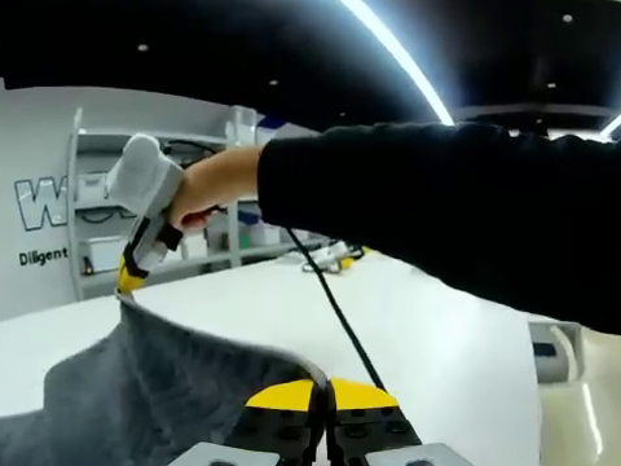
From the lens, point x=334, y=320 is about 51 centimetres away.
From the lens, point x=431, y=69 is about 304 centimetres away.
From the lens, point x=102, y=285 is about 195 centimetres away.
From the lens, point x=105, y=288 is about 197 centimetres away.
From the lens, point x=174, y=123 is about 270 centimetres away.
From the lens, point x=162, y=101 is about 255 centimetres away.
